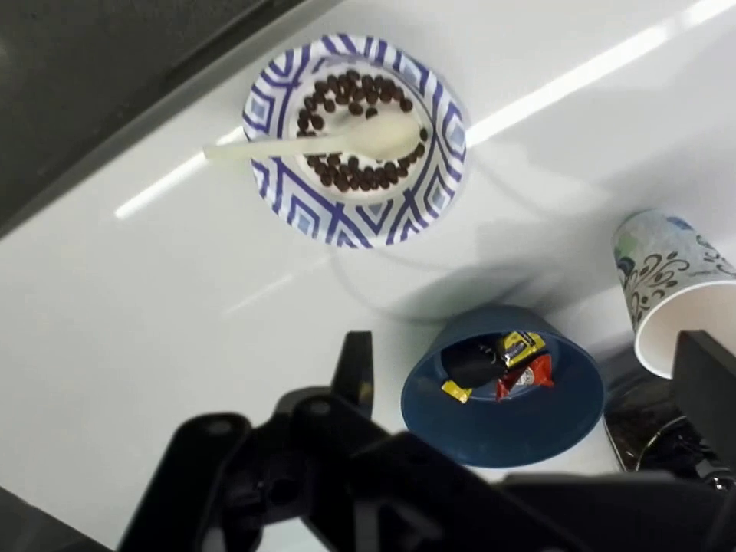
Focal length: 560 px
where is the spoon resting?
it's lying across the patterned bowl, over the small brown pieces.
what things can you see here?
there's a patterned bowl of small brown pieces, a pale spoon, a dark blue bowl with wrapped items, a patterned cup and something shiny and black.
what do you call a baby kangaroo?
a joey
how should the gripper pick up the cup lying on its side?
grip it gently around the sides so the thin wall doesn't get crushed.
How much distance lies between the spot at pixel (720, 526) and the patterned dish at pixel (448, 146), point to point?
approximately 32.7 cm
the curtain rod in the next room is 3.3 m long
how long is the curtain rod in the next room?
3.3 m
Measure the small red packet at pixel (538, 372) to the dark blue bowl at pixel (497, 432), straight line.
approximately 7.1 cm
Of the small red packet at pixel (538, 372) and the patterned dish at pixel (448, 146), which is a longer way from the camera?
the small red packet
